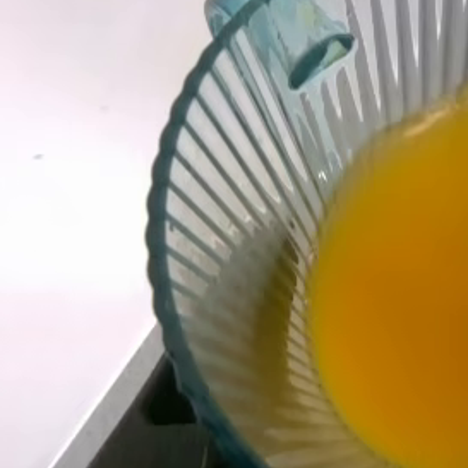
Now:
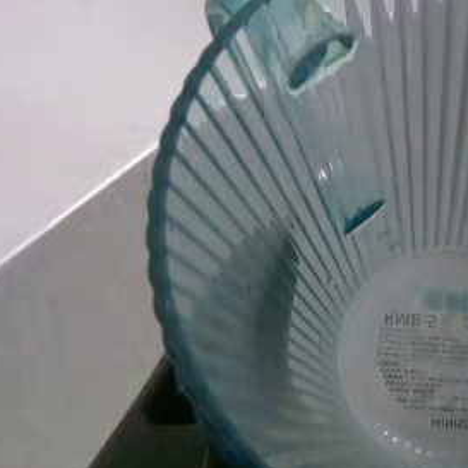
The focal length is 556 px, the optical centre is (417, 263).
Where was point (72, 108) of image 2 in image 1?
[82, 282]
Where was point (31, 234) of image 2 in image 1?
[98, 397]
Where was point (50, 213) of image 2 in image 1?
[107, 376]
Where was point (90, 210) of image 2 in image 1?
[140, 364]
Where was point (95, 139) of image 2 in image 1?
[116, 302]
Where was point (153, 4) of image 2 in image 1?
[112, 167]
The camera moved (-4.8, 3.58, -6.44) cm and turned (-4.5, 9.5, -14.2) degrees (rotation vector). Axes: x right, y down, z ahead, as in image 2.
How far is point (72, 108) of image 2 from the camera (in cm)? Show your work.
Match in image 1: (82, 282)
Lens distortion: small
Without the rotation = (82, 282) rotated by (4.5, -9.5, 14.2) degrees = (-49, 132)
Disparity in x = -49 − 72 = -121 px
Pixels from centre = -49 − 417 = -466 px
Depth = (focal length × move right − pixels from centre × move ahead) ÷ disparity = (556 × (-4.8) − (-466) × (-6.44)) ÷ (-121) = (-2668.8 − 3001.04) ÷ (-121) = -5669.84 ÷ (-121) = 46.9 cm
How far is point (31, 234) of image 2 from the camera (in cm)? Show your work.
Match in image 1: (98, 397)
Lens distortion: too large to triangulate
Depth ≈ 66.9 cm
